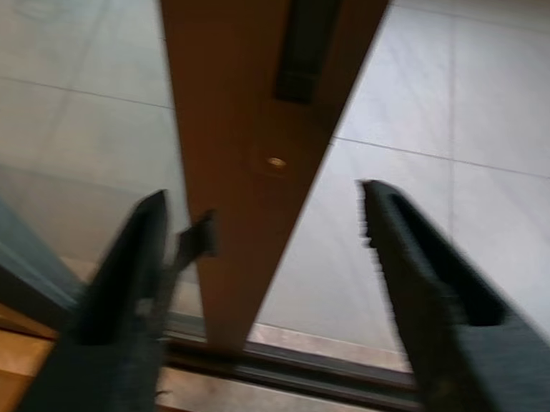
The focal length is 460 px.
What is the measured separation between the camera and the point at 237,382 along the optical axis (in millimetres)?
1084

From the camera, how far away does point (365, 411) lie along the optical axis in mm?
1099

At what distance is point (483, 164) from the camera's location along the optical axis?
4.683ft

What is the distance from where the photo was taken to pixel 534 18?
5.361 ft

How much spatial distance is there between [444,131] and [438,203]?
0.788ft

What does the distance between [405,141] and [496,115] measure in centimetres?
31.6

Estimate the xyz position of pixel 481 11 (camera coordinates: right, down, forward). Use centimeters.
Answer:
(69.6, -66.2, 162.1)

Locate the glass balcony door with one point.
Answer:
[230, 132]

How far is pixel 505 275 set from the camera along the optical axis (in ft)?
4.316

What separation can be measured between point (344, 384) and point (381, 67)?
0.969m

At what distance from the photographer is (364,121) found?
1.429 metres

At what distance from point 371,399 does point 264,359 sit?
0.897 feet

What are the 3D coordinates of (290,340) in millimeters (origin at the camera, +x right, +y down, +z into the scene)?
(36, 342, 1164)

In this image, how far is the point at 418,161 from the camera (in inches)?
55.27

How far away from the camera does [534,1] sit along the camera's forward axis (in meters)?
1.659
